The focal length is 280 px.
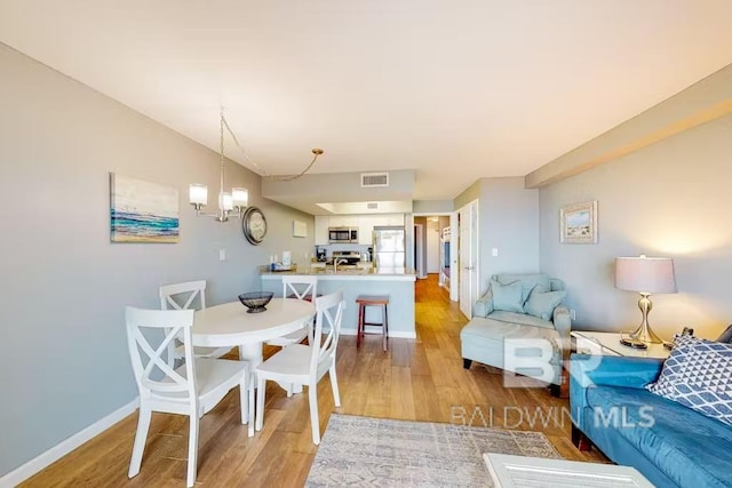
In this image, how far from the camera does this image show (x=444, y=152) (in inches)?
120

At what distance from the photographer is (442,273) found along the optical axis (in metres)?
8.89

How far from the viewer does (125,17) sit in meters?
1.26

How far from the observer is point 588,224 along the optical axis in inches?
117

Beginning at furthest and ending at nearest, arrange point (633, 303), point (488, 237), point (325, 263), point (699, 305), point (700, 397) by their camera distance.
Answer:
point (325, 263) > point (488, 237) > point (633, 303) > point (699, 305) > point (700, 397)

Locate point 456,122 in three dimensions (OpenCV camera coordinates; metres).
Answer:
(0.76, -1.01, 2.31)

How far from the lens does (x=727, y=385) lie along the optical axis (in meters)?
1.33

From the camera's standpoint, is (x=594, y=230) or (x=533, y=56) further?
(x=594, y=230)

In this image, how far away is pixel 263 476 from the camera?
5.01 feet

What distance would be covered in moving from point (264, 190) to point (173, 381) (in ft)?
9.52

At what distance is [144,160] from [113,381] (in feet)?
5.53

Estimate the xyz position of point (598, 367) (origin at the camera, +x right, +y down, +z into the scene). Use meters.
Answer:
(1.43, 0.76, 1.69)

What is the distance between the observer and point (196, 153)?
2793 mm

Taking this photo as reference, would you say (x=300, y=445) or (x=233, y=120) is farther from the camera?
(x=233, y=120)

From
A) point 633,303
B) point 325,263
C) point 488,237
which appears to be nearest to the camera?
point 633,303

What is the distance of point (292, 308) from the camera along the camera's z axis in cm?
224

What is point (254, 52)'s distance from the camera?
1481 mm

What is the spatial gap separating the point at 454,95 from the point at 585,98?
92 cm

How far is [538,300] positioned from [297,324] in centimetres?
267

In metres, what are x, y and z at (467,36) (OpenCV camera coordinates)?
(0.50, -1.03, 1.37)

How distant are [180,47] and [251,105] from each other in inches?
24.3

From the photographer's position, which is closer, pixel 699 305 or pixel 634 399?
pixel 634 399

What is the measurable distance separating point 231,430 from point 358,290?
2.23m
